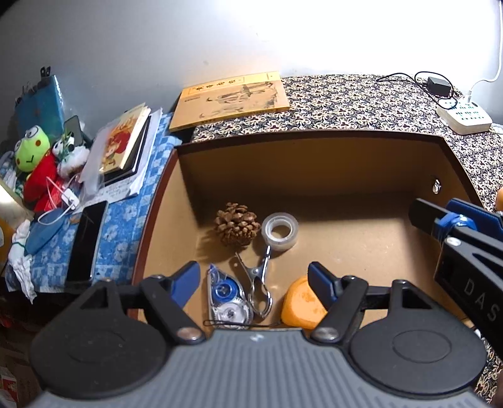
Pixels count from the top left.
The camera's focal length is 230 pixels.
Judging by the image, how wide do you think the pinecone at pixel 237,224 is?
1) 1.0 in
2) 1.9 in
2
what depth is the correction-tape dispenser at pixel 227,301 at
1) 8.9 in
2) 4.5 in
1
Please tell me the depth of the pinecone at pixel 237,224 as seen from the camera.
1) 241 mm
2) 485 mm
1
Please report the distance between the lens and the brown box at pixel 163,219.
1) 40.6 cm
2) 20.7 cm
2
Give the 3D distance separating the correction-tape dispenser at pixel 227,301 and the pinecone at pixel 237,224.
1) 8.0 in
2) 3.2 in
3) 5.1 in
2
